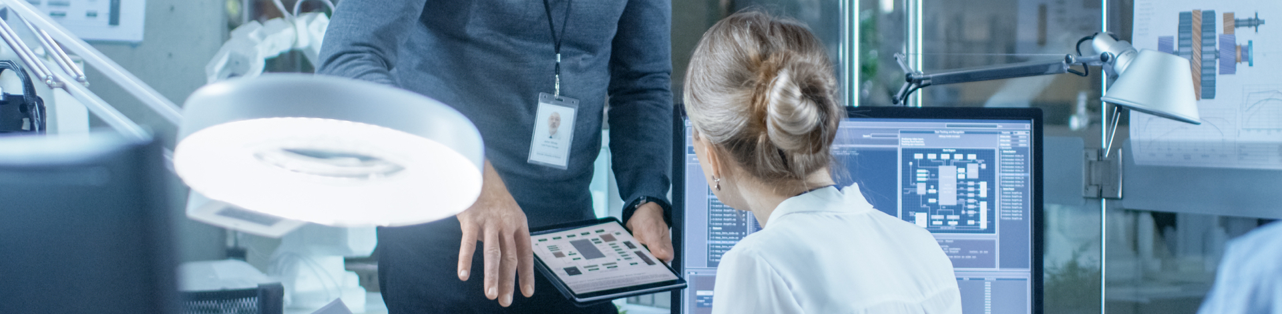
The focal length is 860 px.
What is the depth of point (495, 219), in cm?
112.6
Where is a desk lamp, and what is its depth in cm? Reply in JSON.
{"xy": [327, 151], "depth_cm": 60.5}
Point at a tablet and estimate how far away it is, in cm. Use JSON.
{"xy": [599, 262], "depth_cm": 125.2}
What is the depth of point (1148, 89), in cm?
146.9
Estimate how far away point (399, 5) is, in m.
1.25
